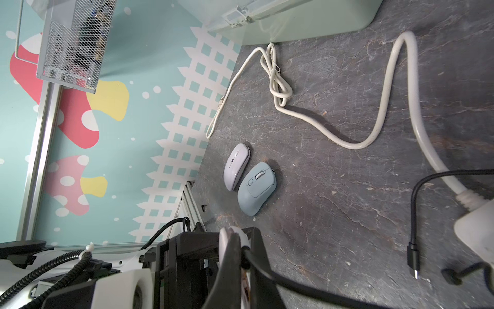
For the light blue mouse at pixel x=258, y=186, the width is 6 cm.
